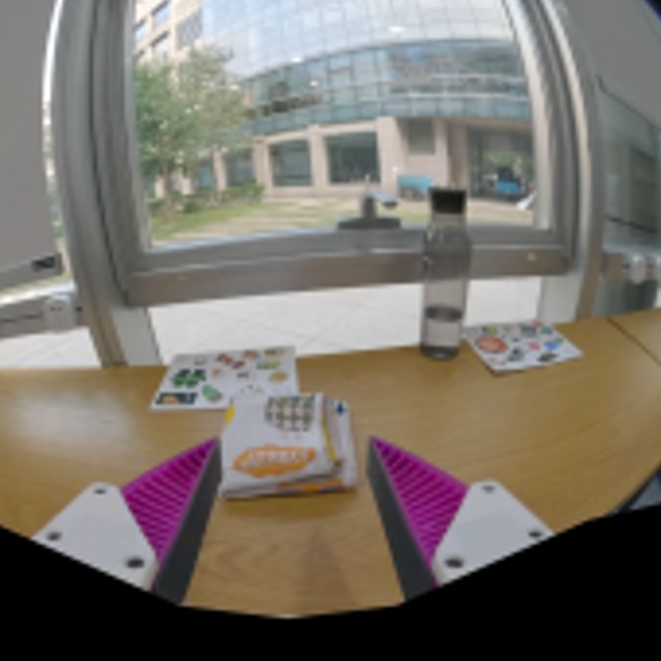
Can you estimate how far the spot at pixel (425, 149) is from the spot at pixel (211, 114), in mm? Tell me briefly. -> About 373 mm apart.
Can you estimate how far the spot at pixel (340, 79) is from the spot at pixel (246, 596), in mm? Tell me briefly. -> About 685 mm apart.
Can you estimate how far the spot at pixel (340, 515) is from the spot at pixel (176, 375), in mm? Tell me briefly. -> About 343 mm apart.
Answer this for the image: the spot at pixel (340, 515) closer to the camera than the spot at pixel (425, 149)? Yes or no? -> yes
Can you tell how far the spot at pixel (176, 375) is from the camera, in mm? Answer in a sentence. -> I'd estimate 494 mm.
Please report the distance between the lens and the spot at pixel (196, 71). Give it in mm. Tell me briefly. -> Maybe 415 mm.
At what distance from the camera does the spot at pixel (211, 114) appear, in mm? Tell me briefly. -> Around 458 mm.
